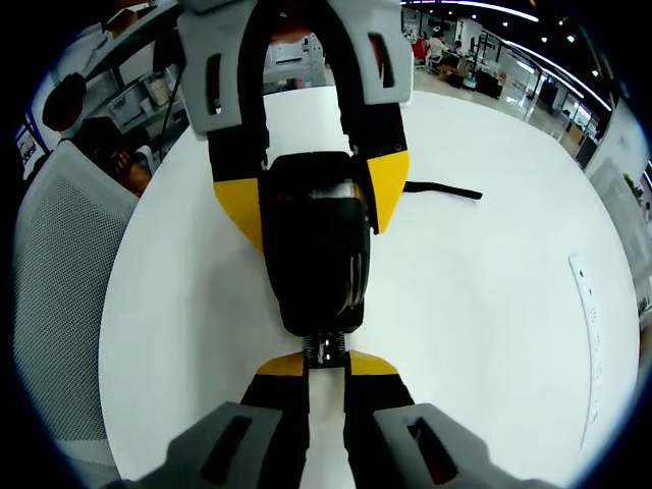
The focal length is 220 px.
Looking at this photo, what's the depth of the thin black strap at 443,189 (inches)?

roughly 7.2 in

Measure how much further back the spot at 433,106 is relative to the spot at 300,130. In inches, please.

roughly 2.2 in

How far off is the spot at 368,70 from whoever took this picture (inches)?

roughly 2.4 in

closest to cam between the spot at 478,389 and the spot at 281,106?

the spot at 478,389

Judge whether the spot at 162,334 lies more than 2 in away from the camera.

yes

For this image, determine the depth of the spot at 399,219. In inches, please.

roughly 6.8 in

